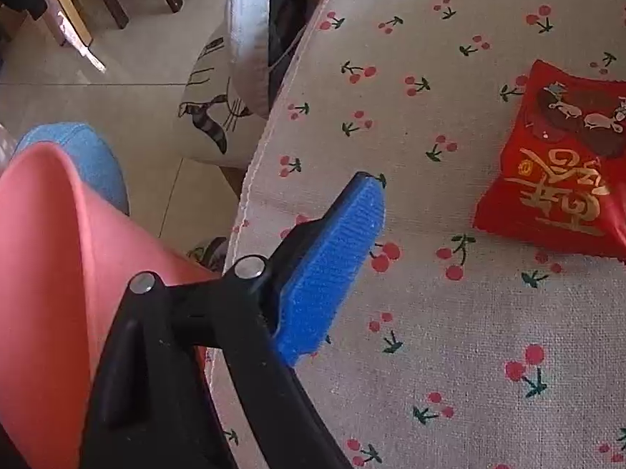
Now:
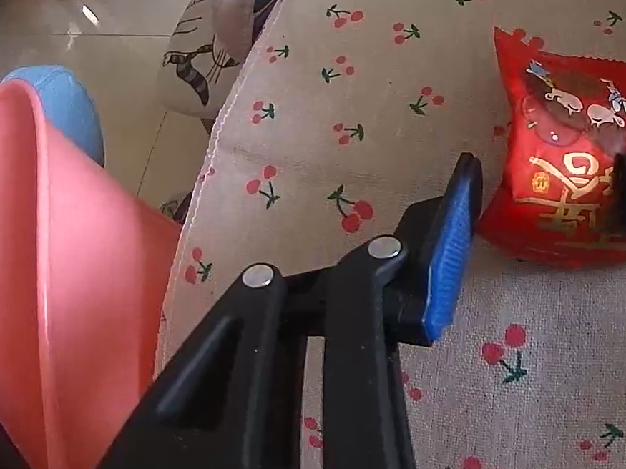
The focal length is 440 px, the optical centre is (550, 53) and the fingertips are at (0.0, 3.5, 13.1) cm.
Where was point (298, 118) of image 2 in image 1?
[324, 170]
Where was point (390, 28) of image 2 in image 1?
[402, 82]
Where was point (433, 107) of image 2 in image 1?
[447, 154]
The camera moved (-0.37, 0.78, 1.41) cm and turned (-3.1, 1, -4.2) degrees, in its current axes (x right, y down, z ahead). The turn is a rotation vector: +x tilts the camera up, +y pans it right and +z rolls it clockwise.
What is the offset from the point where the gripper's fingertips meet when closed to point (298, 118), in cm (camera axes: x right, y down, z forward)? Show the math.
Same point in image 1: (324, 170)
Lens distortion: large, but it mostly cancels out here
Corrected for the turn = (324, 170) rotated by (3.1, -1, 4.2) degrees = (310, 129)
Parallax in x = 310 - 298 = 12 px
Pixels from centre = 310 - 550 = -240 px
Depth = (focal length * move right - pixels from centre * move ahead) / parallax = (440 * (-0.37) - (-240) * 1.41) / 12 = (-162.8 - (-338.4)) / 12 = 175.6 / 12 = 14.6 cm
Right of the camera ~ -9.6 cm
Down from the camera ~ 2.5 cm
Offset = (right, down, depth) - fingertips = (-9.6, 2.5, 14.6) - (0.0, 3.5, 13.1) = (-9.6, -1.0, 1.5) cm
Would closing now pinch that exact spot? no
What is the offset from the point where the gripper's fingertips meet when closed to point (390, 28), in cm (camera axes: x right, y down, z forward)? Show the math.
Same point in image 1: (402, 82)
Lens distortion: too large to triangulate
Depth ~ 17.0 cm
Right of the camera ~ -6.5 cm
Down from the camera ~ -1.0 cm
Offset = (right, down, depth) - fingertips = (-6.5, -1.0, 17.0) - (0.0, 3.5, 13.1) = (-6.5, -4.5, 3.9) cm
Would closing now pinch that exact spot? no
